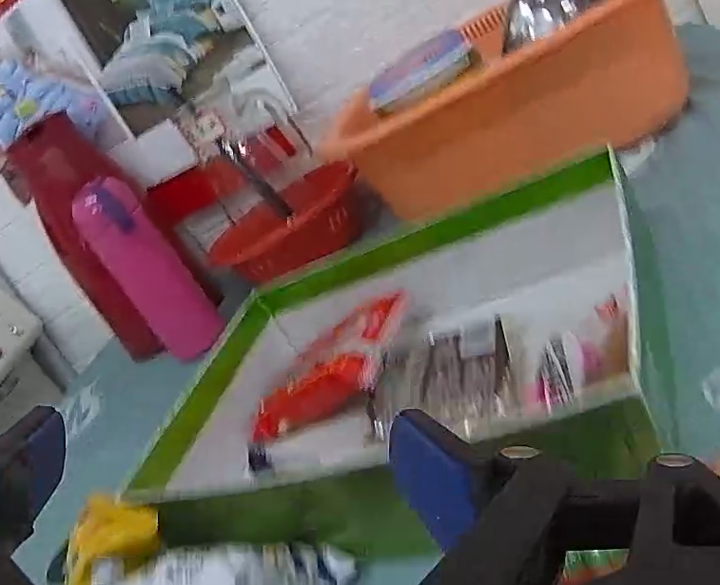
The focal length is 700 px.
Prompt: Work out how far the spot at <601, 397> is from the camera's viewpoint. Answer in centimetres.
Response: About 22.4 centimetres from the camera.

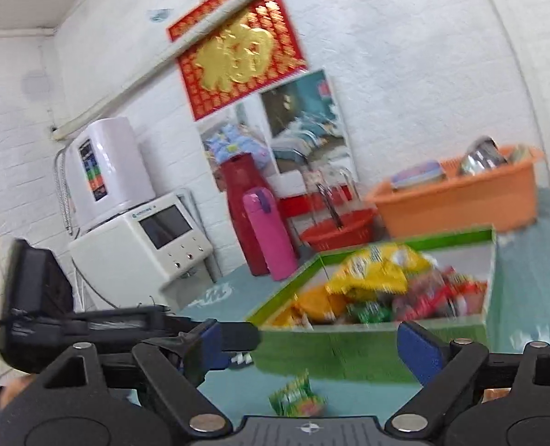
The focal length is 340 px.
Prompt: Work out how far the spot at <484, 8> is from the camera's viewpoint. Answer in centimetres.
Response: About 52.8 centimetres from the camera.

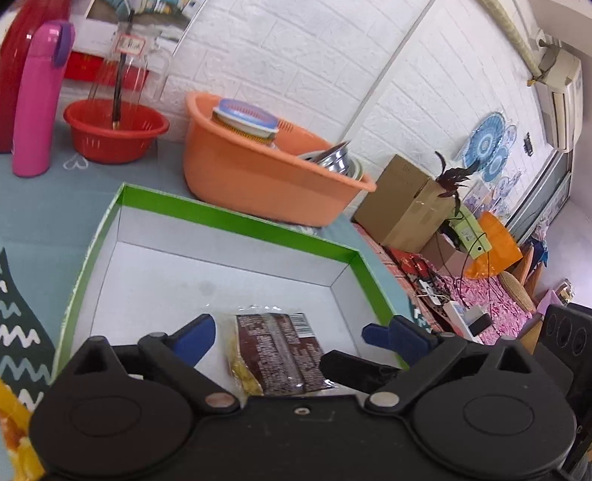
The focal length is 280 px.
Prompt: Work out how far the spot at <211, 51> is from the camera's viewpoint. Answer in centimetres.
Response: About 39.8 centimetres from the camera.

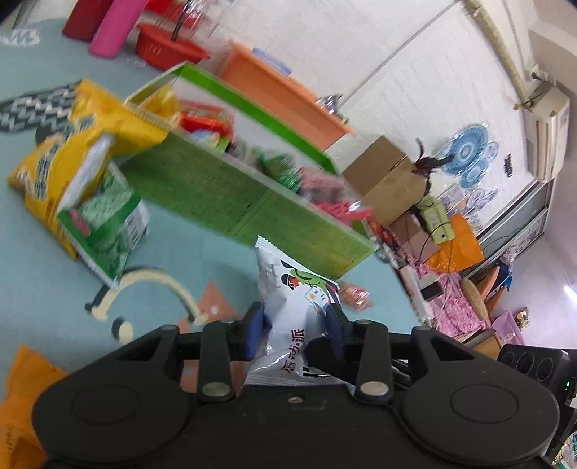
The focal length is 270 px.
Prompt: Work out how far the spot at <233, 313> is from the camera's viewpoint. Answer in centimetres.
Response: About 18.6 centimetres from the camera.

